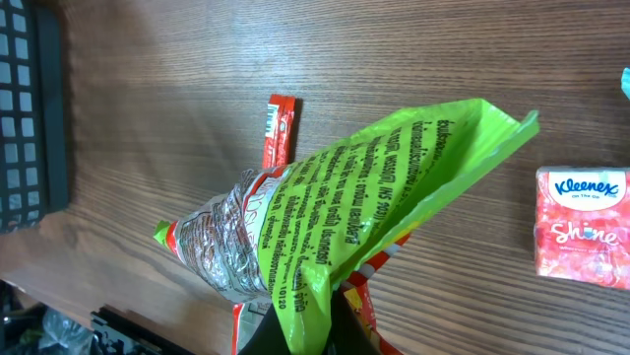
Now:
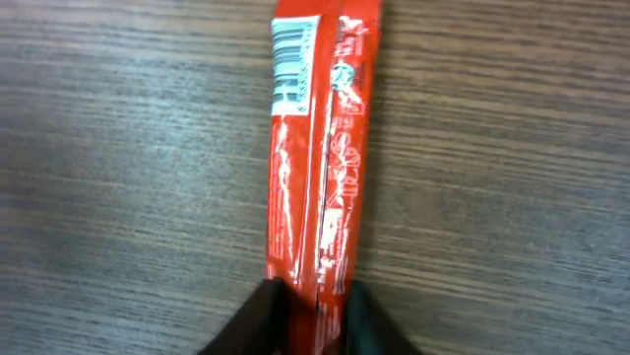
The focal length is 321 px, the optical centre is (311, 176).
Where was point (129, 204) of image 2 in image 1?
[246, 135]
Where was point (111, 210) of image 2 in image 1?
[241, 137]
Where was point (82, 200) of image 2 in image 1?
[233, 135]
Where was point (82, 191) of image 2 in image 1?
[233, 132]
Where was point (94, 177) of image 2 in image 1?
[235, 127]
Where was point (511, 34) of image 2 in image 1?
[357, 64]
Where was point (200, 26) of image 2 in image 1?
[261, 72]
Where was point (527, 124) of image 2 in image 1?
[362, 96]
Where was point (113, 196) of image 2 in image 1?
[242, 133]
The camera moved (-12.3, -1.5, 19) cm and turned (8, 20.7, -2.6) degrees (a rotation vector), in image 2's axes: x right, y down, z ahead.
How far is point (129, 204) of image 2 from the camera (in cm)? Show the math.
In image 1: (246, 135)
Lens distortion: small
With the camera's turn undone = (246, 135) rotated by (-8, -20.7, 2.6) degrees = (112, 171)
Shift in y = 171 - 204 = -33 px
Pixels from centre = 171 - 176 = -5 px
Depth = (focal length * move down - pixels from centre * move ahead) / shift = (321 * (-1.5) - (-5) * 19) / (-33) = (-481.5 - (-95)) / (-33) = -386.5 / (-33) = 11.7 cm
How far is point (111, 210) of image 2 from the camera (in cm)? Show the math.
In image 1: (241, 137)
Lens distortion: small
With the camera's turn undone = (241, 137) rotated by (-8, -20.7, 2.6) degrees = (105, 173)
Shift in y = 173 - 210 = -37 px
Pixels from centre = 173 - 176 = -3 px
Depth = (focal length * move down - pixels from centre * move ahead) / shift = (321 * (-1.5) - (-3) * 19) / (-37) = (-481.5 - (-57)) / (-37) = -424.5 / (-37) = 11.5 cm
